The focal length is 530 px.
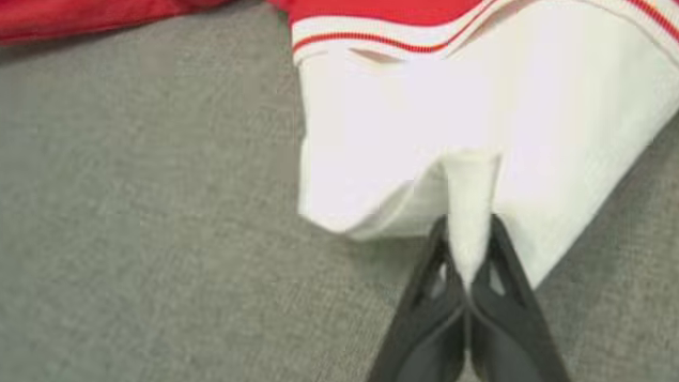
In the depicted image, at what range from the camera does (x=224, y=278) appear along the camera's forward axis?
0.17 meters

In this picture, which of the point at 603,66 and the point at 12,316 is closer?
the point at 603,66

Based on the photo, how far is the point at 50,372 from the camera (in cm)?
18.3

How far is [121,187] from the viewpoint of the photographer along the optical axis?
0.712 ft

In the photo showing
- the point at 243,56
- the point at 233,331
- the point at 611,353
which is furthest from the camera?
the point at 243,56

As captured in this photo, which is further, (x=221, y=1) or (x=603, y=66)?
(x=221, y=1)

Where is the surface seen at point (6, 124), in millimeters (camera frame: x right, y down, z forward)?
(-161, -33, 293)

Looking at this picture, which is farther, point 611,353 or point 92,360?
point 92,360

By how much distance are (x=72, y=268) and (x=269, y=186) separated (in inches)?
3.02

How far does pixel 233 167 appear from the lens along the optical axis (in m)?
0.20

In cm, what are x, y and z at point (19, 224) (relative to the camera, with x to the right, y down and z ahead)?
(-12.3, 1.3, 23.4)

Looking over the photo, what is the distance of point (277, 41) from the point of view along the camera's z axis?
0.23 meters

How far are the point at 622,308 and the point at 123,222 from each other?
0.17 m

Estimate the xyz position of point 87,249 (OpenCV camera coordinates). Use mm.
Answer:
(-86, 20, 205)

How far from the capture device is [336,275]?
153 millimetres

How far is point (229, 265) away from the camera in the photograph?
6.77 inches

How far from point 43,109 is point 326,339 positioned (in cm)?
21.3

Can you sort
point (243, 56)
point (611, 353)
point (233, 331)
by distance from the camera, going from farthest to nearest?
1. point (243, 56)
2. point (233, 331)
3. point (611, 353)

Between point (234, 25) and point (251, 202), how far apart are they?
0.11 metres

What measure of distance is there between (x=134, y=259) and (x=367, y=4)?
117mm

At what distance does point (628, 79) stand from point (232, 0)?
20.5cm

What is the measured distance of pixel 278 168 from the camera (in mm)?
187

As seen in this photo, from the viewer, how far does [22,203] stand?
24.1 cm
